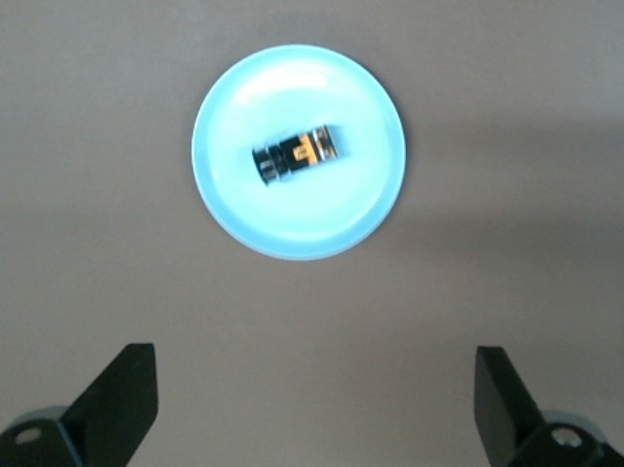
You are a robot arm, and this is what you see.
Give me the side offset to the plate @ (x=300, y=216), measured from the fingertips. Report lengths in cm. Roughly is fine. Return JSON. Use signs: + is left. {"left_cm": 3}
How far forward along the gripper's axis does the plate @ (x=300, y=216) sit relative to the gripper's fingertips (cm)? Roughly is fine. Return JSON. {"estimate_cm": 32}
